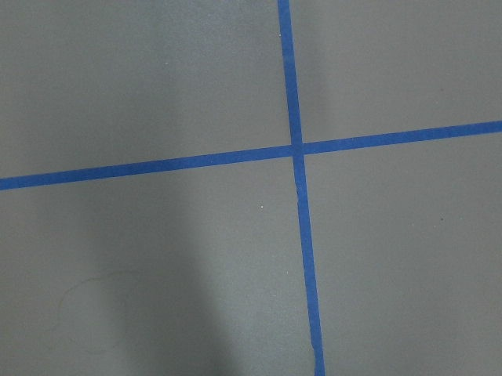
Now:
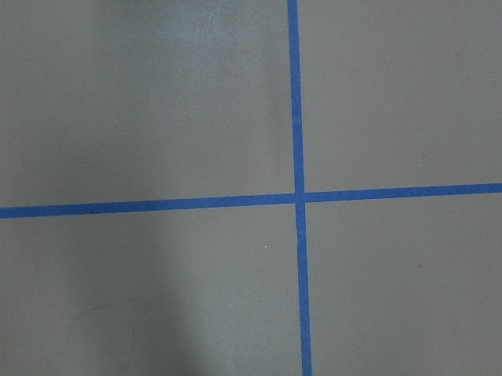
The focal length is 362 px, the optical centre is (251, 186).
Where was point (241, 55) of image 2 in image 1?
out of view
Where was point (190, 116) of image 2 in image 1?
[166, 64]
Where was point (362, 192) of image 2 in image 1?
[370, 138]
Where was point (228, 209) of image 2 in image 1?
[217, 167]
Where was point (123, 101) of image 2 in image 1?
[89, 53]
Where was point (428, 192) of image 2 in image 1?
[449, 133]
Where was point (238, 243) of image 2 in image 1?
[230, 204]
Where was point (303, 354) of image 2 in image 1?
[311, 321]
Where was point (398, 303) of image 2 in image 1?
[416, 262]
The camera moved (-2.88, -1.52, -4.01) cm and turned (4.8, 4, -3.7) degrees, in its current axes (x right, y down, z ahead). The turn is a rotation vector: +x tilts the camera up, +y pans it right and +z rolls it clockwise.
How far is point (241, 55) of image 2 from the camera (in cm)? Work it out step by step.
Match in image 1: out of view, so can't triangulate
Estimated depth ≈ 34.9 cm
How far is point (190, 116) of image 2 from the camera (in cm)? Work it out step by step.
Match in image 1: (166, 64)
Lens distortion: small
Corrected for the turn = (166, 64) rotated by (-4.8, -4, 3.7) degrees = (148, 89)
Shift in x = 148 - 190 = -42 px
Pixels from centre = 148 - 251 = -103 px
Depth = (focal length × move right - pixels from centre × move ahead) / shift = (362 × (-2.88) - (-103) × (-4.01)) / (-42) = (-1042.56 - 413.03) / (-42) = -1455.59 / (-42) = 34.7 cm
